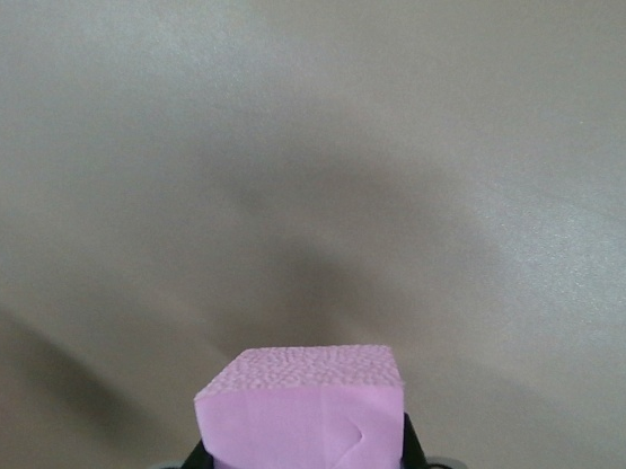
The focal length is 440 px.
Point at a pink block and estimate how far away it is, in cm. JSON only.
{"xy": [300, 423], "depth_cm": 12.3}
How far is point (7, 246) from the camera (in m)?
0.306
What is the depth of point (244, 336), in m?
0.281
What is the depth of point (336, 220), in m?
0.258
